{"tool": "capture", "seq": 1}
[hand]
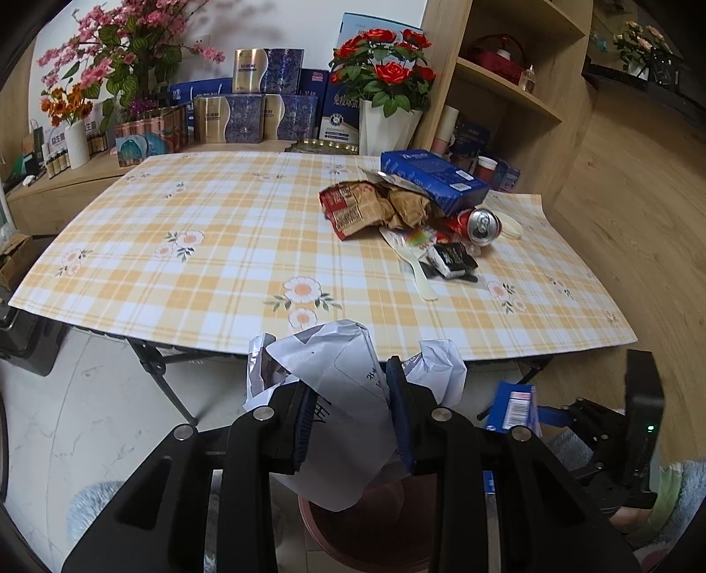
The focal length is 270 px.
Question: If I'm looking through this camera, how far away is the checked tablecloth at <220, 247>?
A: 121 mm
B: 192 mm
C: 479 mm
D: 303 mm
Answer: D

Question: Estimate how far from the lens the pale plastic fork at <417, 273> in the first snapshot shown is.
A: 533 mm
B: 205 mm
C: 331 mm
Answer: C

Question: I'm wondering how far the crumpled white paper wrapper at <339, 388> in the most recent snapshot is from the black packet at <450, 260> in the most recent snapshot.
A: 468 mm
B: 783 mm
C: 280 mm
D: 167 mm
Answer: C

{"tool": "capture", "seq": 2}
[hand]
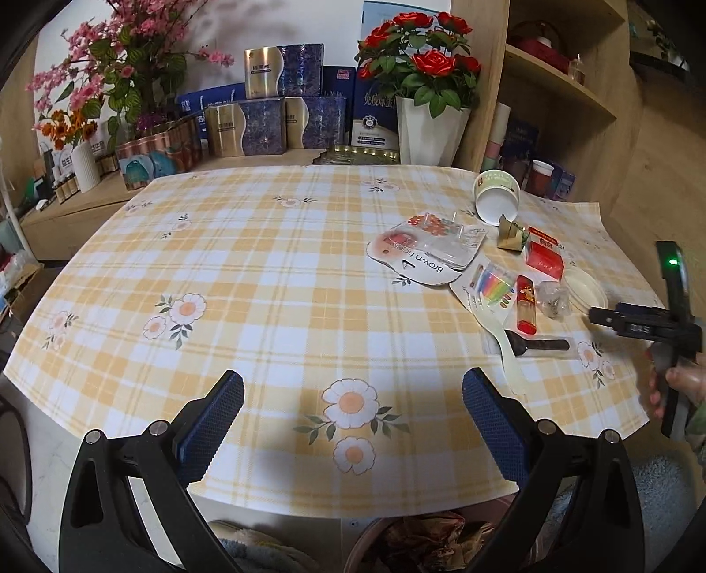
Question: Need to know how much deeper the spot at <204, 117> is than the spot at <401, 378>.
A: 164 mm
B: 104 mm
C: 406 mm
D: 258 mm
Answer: C

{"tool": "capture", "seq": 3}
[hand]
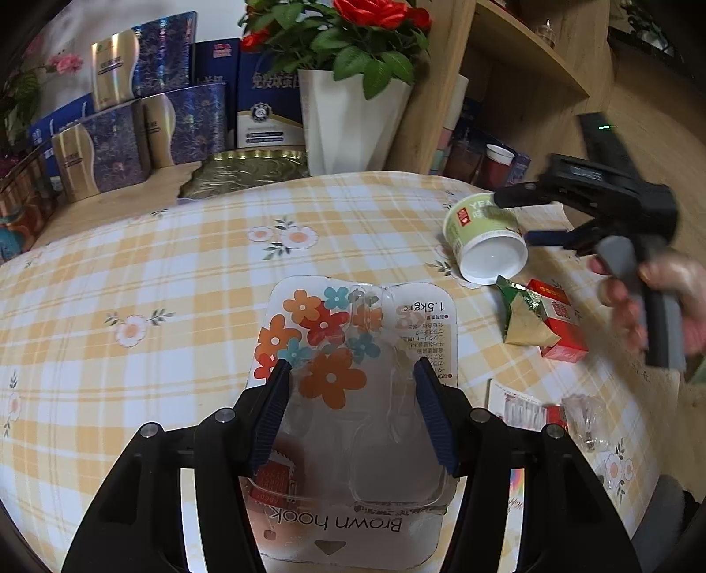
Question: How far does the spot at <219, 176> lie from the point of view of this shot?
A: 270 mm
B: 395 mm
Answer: B

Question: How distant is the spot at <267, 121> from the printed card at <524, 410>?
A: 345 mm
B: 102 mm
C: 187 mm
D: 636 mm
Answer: D

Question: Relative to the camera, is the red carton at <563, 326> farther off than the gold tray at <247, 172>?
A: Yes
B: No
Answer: B

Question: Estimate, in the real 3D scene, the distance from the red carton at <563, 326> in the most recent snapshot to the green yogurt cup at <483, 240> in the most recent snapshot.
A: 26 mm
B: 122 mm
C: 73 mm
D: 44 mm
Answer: B

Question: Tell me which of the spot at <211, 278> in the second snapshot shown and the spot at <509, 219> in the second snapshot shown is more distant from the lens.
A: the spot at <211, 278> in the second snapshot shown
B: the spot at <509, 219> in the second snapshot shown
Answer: B

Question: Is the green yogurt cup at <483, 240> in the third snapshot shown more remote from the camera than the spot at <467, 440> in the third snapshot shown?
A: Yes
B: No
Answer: A

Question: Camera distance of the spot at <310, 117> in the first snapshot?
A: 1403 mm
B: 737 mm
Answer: B

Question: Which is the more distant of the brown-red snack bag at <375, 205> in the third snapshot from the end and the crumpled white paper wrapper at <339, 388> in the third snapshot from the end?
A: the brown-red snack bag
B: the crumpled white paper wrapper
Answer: A

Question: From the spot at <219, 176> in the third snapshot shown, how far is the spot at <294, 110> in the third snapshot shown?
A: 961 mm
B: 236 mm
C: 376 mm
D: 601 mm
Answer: B

